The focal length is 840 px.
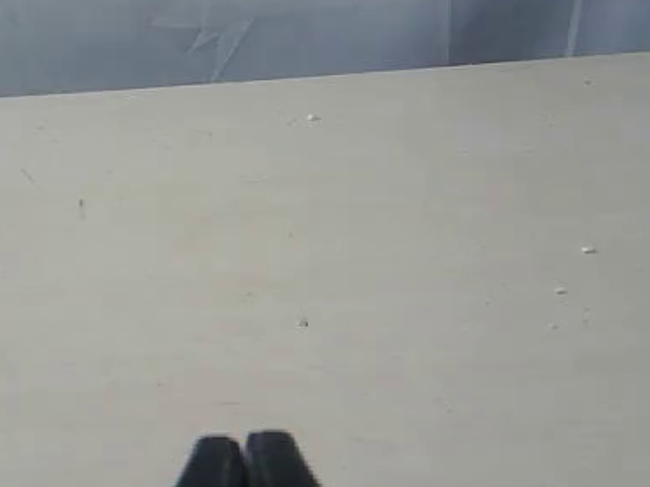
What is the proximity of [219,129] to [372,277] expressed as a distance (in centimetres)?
21.0

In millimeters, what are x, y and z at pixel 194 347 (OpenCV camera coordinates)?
(-62, 50, 395)

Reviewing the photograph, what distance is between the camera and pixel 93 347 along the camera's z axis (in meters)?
0.394

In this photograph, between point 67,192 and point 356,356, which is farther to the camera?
point 67,192

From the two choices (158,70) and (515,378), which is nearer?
(515,378)

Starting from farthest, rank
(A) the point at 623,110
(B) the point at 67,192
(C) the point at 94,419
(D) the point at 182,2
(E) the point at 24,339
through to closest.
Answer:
(D) the point at 182,2 > (A) the point at 623,110 > (B) the point at 67,192 > (E) the point at 24,339 > (C) the point at 94,419

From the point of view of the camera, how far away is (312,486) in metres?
0.099

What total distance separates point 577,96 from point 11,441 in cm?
47.0

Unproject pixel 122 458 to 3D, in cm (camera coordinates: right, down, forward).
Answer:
(-8.3, 8.8, 33.6)

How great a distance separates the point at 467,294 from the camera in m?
0.433

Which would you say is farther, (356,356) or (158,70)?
(158,70)

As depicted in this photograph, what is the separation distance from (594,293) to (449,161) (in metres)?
0.152

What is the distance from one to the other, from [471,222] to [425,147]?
0.097 meters

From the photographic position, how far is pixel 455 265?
1.491 ft

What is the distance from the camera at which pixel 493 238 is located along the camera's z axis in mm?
477

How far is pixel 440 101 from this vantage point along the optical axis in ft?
2.075

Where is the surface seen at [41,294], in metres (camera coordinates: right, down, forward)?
(-0.148, 0.027, 0.430)

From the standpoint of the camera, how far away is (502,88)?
653 mm

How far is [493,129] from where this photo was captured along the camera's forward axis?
1.945 feet

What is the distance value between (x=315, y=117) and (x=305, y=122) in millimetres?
12

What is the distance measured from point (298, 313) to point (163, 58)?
1.478 ft

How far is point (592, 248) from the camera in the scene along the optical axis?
468 mm

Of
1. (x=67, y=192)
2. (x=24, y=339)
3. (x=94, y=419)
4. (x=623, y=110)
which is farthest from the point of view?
(x=623, y=110)
